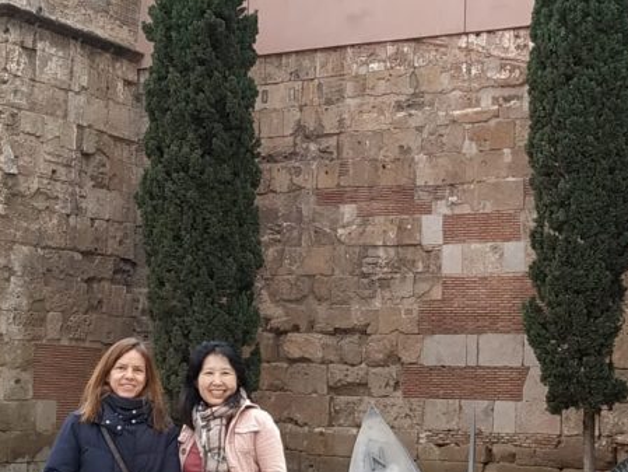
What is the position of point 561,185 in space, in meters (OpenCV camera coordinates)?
(2.53, -0.51, 13.65)

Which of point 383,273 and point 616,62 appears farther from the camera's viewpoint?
point 383,273

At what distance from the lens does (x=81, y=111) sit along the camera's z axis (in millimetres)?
17696

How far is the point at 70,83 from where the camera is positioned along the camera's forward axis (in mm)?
17566

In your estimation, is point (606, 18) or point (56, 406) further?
point (56, 406)

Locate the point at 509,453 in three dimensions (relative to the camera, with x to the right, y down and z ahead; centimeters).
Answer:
(224, 248, 1516)

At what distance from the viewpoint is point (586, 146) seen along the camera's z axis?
44.5 feet

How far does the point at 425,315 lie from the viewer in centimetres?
1601

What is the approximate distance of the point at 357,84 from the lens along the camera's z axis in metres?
17.0

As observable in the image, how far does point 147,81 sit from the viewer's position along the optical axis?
16072 mm

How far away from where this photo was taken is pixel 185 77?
1581cm

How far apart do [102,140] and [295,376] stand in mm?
4060

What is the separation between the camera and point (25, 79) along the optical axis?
16915 mm

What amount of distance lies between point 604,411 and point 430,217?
322cm

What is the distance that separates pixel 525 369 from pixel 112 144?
21.1 ft

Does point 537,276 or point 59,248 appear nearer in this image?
point 537,276

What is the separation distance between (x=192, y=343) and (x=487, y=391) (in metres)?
3.44

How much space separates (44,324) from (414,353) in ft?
15.1

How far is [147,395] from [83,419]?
22cm

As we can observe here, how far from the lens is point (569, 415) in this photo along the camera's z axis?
48.5 feet

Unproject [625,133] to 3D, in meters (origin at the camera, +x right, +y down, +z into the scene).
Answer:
(3.19, -1.04, 13.67)
